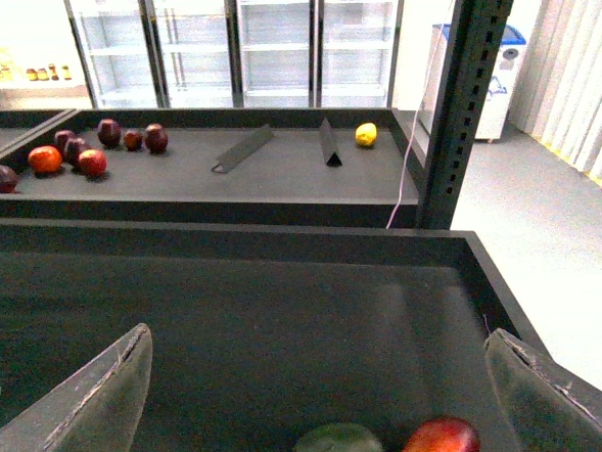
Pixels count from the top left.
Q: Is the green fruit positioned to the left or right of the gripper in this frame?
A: right
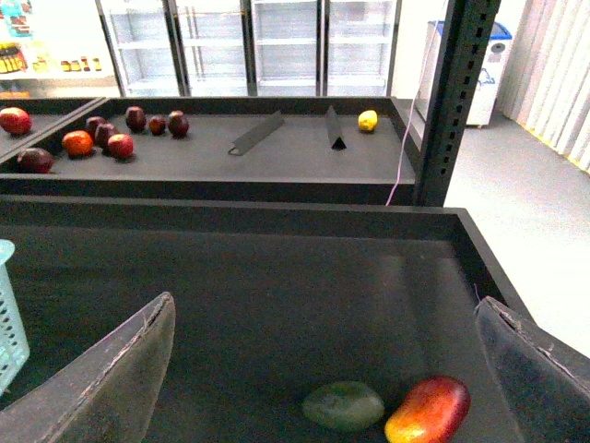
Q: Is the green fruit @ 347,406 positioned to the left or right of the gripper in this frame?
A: right
